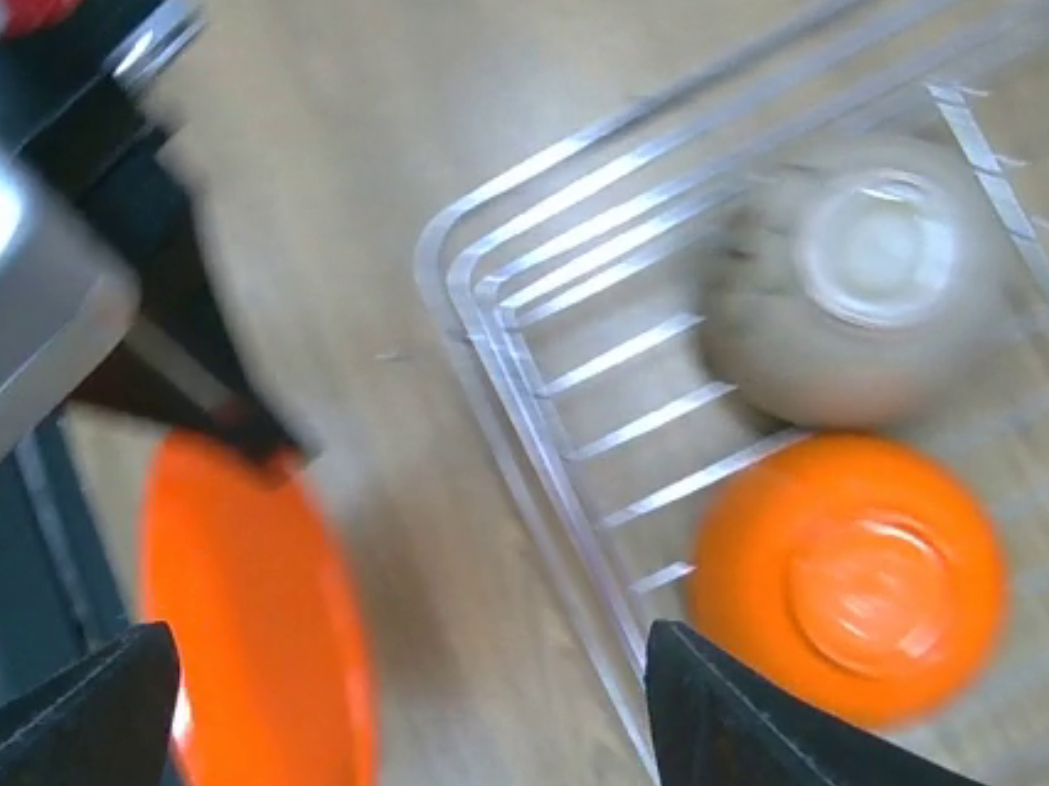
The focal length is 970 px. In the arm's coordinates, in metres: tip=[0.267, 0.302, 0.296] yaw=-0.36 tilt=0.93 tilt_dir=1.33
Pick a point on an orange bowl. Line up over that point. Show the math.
Orange bowl: at (848, 577)
Spot straight below the gripper: (534, 591)
Error right in the image ≈ 0.112 m
Error up in the image ≈ 0.006 m
Image right, in the arm's axes = (cos(yaw), sin(yaw)) = (cos(-0.36), sin(-0.36)) = (0.936, -0.352)
Image up, in the arm's axes = (-sin(yaw), cos(yaw)) = (0.352, 0.936)
Move = error right · image right + error up · image up = 0.112 · (0.936, -0.352) + 0.006 · (0.352, 0.936) = (0.107, -0.034) m
Target = tip + move = (0.267, 0.302) + (0.107, -0.034) = (0.374, 0.268) m
Distance to move = √(0.107² + (-0.034)²) = 0.112 m
Lined up before the move (within 0.02 m)? 0.112 ≥ 0.02, so no
